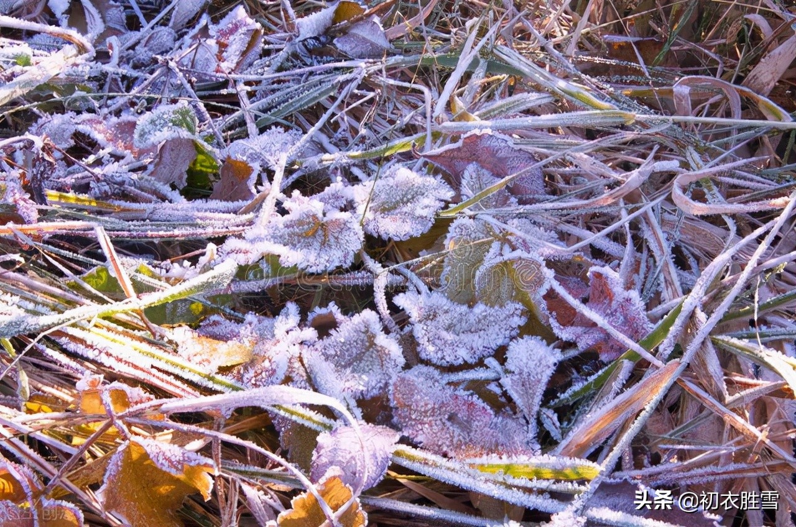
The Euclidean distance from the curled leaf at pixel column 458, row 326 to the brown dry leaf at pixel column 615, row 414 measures 61 mm.
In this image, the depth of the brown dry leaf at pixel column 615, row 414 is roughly 266 mm.
